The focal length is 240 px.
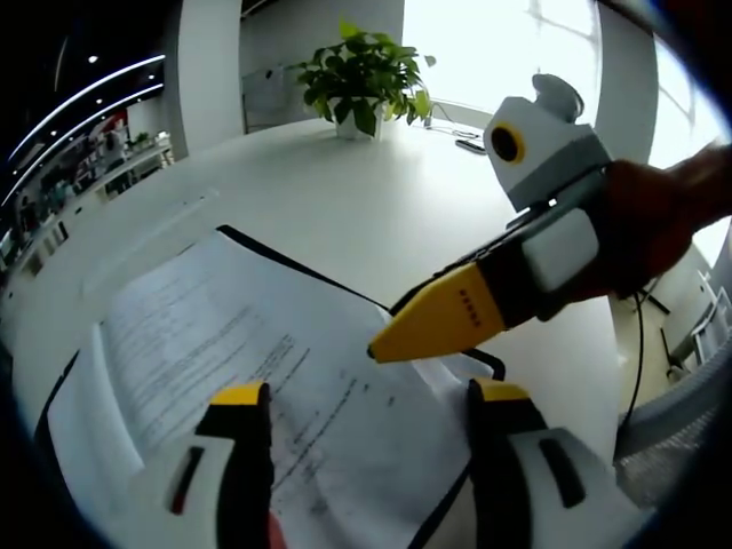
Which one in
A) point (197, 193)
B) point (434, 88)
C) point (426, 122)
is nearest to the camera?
point (197, 193)

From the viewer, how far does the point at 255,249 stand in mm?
215

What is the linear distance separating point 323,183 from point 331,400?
12.14 inches

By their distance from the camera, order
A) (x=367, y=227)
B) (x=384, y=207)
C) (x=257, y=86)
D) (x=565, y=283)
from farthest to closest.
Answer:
(x=257, y=86)
(x=384, y=207)
(x=367, y=227)
(x=565, y=283)

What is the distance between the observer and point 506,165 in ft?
0.39

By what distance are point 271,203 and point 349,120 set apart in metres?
0.39

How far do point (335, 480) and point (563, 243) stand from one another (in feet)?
0.45

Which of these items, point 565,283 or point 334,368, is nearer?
point 565,283

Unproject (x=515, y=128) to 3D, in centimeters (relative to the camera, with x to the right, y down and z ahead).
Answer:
(8.1, -8.1, 9.7)

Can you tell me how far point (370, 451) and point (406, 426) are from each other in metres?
0.02

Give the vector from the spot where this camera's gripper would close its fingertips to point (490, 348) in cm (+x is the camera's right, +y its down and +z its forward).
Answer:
(8.1, -0.7, 3.2)

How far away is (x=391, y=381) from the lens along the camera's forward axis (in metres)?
0.12

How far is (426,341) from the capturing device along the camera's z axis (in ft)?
0.27

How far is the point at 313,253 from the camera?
21.6 cm

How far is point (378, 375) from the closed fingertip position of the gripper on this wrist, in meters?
0.008

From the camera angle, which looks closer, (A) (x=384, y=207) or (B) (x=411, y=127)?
(A) (x=384, y=207)

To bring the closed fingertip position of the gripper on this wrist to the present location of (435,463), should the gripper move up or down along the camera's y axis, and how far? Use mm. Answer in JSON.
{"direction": "down", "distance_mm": 32}

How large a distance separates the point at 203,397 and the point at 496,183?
0.52 meters

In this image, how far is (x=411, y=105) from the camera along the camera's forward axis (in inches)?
21.84

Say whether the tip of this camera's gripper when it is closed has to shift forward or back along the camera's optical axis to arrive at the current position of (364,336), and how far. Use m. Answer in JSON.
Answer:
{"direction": "forward", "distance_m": 0.026}

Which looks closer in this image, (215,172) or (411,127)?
(215,172)

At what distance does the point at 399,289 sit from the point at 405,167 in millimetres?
313

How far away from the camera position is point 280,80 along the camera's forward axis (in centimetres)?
199.3

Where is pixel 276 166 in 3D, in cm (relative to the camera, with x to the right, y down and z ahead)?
(-18.3, -21.3, 41.6)

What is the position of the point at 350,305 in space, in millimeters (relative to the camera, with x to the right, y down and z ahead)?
(-12, 21, 160)

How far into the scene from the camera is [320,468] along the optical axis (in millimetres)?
85

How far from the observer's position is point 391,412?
0.11 m
